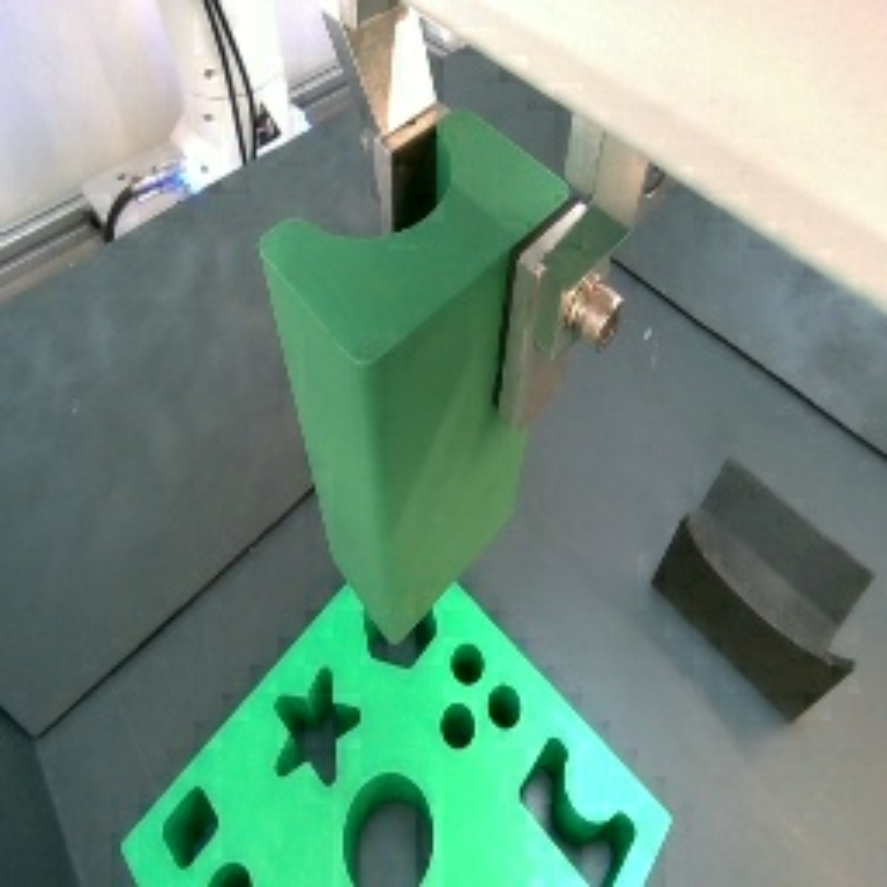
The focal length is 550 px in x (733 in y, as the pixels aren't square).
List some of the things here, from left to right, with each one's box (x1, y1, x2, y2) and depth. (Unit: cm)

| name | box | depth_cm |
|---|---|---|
| green board with holes | [125, 586, 669, 887] | 32.7 |
| black curved block | [655, 461, 873, 717] | 43.7 |

